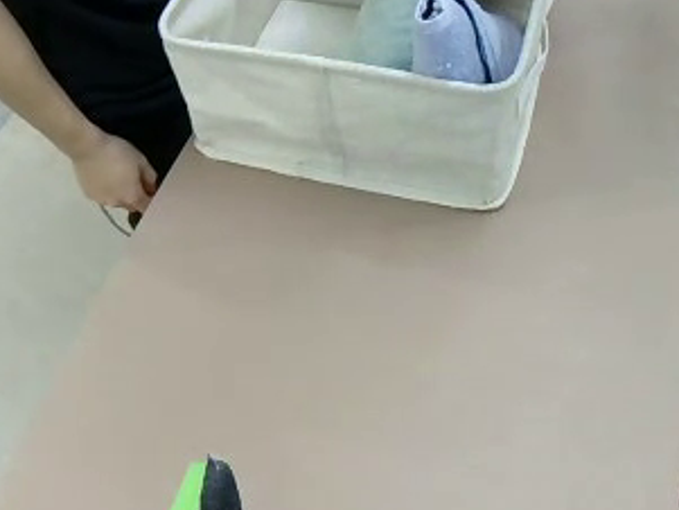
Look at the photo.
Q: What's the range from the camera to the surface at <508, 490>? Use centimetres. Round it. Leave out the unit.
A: 54
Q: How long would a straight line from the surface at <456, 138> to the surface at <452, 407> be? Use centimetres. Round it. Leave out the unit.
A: 19
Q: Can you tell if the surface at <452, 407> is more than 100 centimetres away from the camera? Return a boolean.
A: False
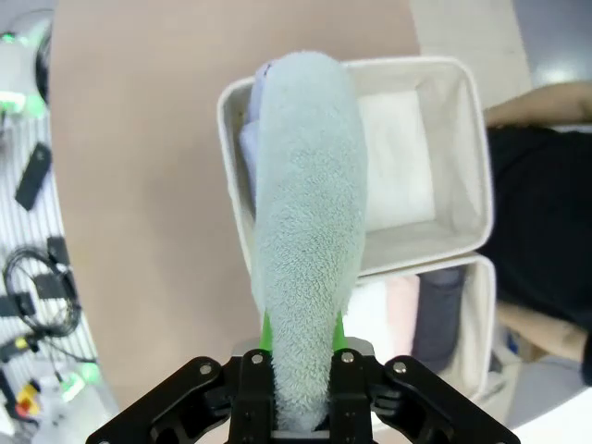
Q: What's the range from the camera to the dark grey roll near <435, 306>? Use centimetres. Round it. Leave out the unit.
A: 42
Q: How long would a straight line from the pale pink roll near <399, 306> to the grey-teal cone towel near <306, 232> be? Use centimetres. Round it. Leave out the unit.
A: 33
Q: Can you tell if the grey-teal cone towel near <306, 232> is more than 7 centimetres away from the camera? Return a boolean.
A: True
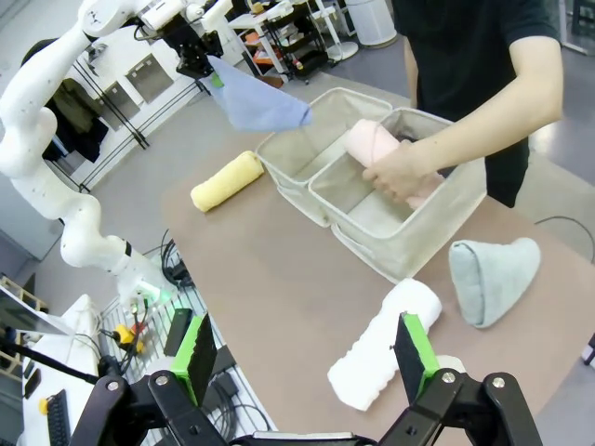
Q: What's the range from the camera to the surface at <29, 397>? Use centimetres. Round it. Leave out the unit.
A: 97
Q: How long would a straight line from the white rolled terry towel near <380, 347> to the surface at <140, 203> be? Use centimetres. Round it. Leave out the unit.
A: 302
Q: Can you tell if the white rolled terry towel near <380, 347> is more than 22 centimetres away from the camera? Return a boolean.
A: True
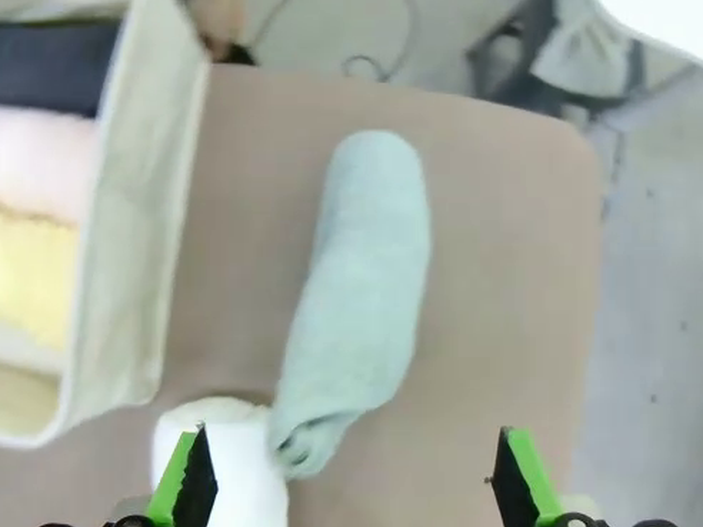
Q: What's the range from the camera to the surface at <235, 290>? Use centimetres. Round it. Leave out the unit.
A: 37
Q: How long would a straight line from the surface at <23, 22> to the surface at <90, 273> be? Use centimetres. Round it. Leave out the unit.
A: 23
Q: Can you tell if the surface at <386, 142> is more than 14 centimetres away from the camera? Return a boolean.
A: True
